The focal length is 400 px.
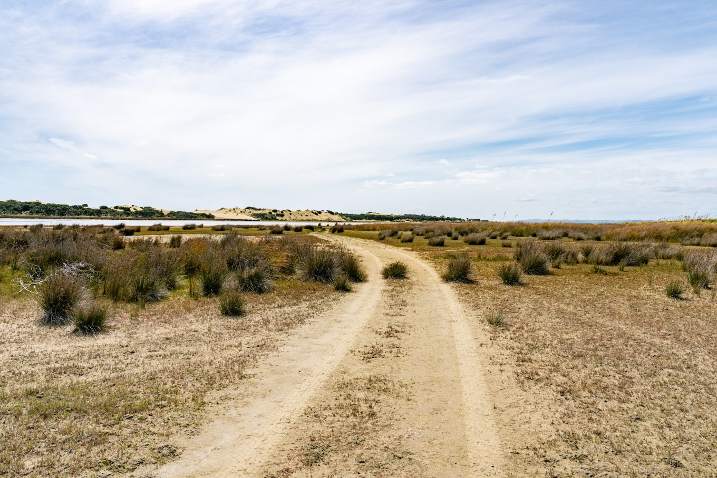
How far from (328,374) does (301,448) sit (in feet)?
6.45

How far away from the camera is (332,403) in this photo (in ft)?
16.4

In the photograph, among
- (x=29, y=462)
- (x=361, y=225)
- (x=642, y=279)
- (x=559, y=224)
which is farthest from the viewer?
(x=361, y=225)

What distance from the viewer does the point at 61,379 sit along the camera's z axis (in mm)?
5367

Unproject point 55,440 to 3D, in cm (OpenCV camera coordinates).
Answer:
(-303, 202, 396)

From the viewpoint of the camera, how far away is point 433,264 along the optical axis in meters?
19.0

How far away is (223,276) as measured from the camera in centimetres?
1190

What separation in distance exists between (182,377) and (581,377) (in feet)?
19.3

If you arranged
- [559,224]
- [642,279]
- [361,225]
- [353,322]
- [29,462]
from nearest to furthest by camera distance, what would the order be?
[29,462]
[353,322]
[642,279]
[559,224]
[361,225]

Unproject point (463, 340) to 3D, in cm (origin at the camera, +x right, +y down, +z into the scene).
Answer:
(207, 200, 782)

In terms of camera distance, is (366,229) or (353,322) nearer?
(353,322)

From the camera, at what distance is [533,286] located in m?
13.5

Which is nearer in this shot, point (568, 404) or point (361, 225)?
point (568, 404)

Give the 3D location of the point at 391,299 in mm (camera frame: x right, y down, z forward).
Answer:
(960, 1767, 11531)

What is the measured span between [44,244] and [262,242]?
26.6 feet

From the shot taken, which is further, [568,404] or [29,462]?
[568,404]

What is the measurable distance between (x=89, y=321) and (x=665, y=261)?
23144 mm

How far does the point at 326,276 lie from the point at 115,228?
24.4 m

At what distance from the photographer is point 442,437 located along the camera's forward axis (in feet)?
14.1

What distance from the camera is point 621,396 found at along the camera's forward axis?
532 cm

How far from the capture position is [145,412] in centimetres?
460

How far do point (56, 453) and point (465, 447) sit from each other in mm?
3996

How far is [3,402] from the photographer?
183 inches
